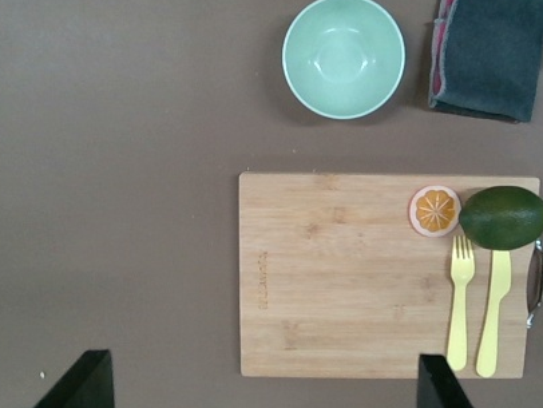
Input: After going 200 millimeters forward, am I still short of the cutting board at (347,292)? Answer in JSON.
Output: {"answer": true}
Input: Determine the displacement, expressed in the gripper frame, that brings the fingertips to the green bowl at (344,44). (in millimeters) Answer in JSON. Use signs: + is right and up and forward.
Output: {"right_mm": 56, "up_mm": 153, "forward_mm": 395}
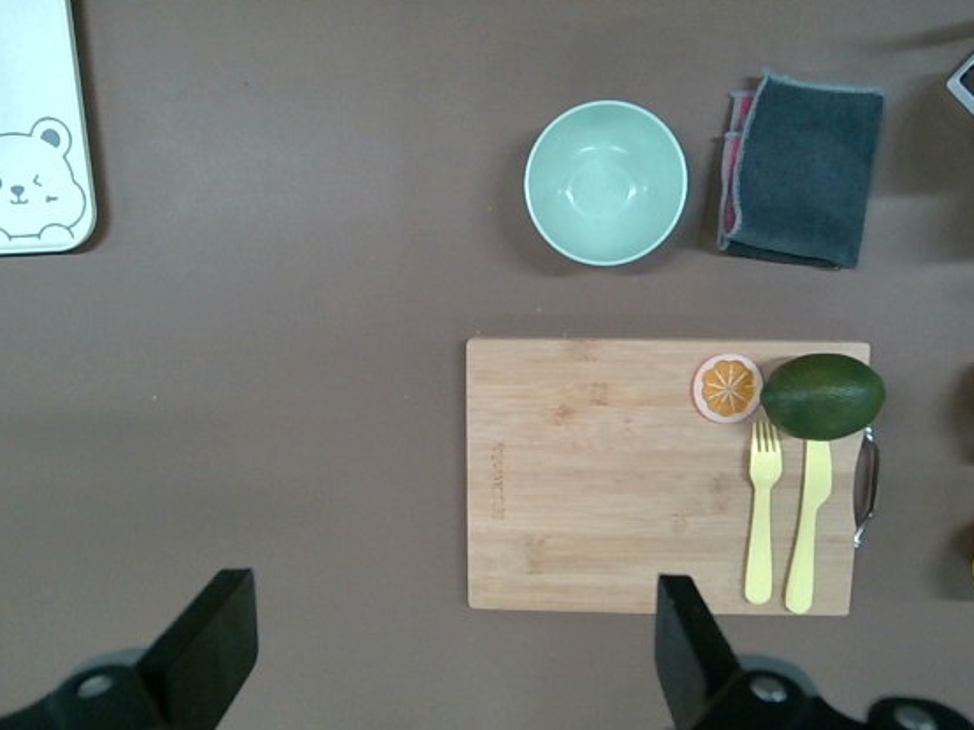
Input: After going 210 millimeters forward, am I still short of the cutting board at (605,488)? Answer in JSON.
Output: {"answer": true}
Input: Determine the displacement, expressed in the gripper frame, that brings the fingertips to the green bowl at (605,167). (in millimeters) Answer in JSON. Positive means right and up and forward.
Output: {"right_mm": 92, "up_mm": 153, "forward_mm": 393}
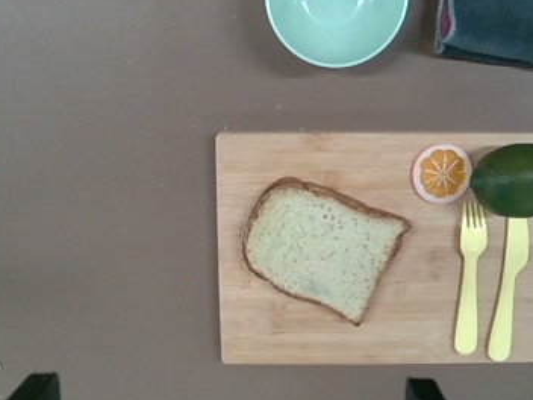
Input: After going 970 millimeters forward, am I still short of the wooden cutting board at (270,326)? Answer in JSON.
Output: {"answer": false}
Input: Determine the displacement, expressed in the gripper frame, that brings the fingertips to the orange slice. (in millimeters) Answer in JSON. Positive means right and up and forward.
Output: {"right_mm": 172, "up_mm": 25, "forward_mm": 393}
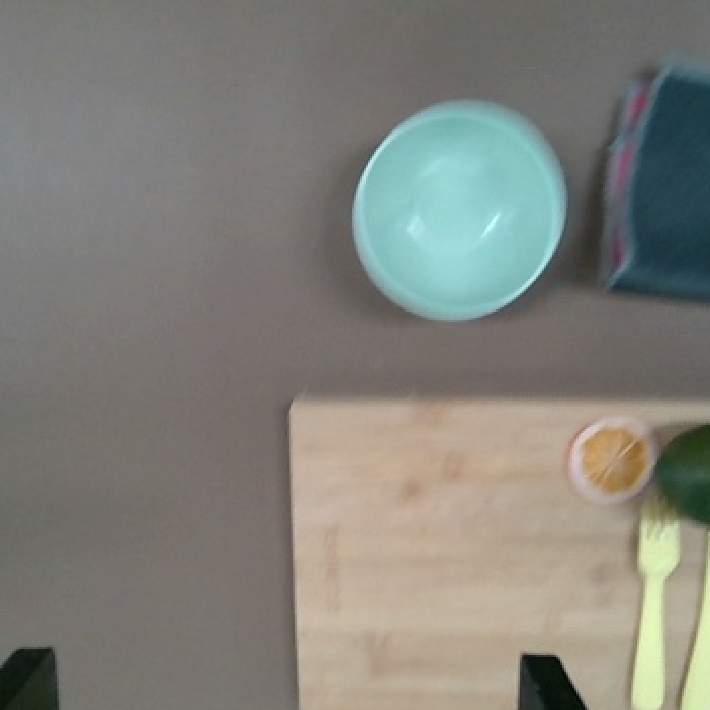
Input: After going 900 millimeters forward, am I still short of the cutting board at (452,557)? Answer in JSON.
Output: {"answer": false}
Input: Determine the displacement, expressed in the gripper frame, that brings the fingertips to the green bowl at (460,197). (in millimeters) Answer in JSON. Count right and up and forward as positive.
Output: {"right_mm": 85, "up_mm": 140, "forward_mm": 345}
